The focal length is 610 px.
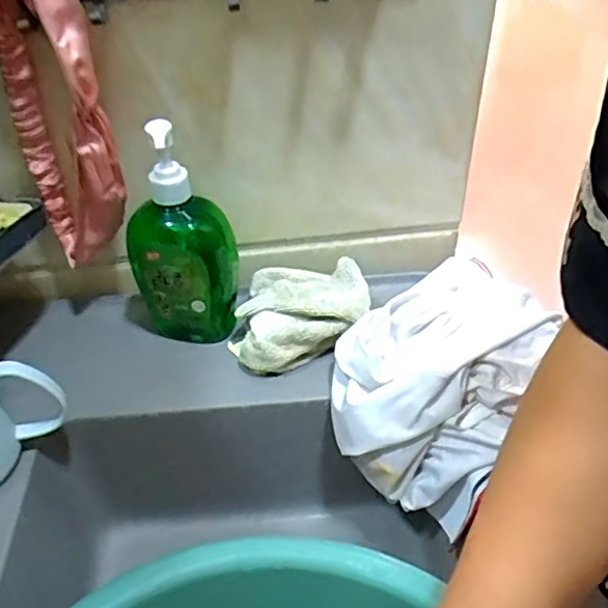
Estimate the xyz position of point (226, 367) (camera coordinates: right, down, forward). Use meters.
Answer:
(-0.068, 0.057, 0.532)

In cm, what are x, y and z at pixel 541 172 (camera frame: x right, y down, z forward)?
(22.0, -12.0, 59.4)

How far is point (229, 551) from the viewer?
381 mm

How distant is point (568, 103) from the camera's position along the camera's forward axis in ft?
1.857

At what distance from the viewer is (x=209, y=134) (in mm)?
525

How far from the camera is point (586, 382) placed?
0.955 ft

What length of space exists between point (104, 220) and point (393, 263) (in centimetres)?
28.8

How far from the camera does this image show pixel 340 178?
575 millimetres

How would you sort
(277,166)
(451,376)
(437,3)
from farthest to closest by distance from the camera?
(277,166) → (437,3) → (451,376)

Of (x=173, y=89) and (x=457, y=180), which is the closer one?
(x=173, y=89)

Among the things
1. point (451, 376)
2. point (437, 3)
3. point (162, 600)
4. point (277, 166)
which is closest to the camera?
point (162, 600)

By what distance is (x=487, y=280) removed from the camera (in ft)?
1.826

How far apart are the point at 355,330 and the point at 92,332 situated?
0.246m

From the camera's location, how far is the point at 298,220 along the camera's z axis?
0.593 m

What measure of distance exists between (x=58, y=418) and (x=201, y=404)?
112 mm

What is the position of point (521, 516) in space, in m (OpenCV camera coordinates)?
(0.105, 0.102, 0.288)

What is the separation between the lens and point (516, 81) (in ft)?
1.787

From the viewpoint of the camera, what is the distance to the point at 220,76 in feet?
1.632

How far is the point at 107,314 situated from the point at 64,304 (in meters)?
0.048

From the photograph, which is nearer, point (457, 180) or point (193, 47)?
point (193, 47)

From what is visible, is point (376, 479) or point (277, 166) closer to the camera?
point (376, 479)

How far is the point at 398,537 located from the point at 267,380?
0.190 metres

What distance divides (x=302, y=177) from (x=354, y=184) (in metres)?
0.049
